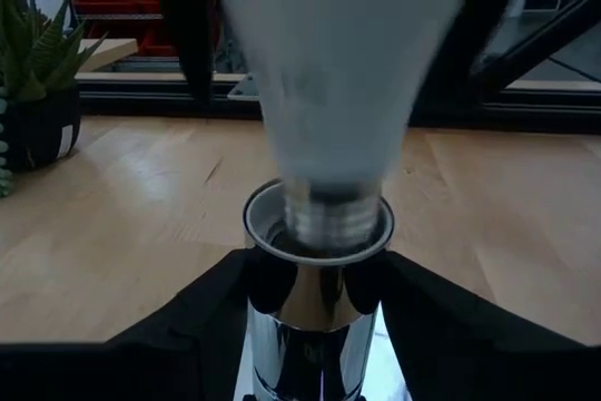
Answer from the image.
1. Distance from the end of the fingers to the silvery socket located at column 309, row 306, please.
0.024 m
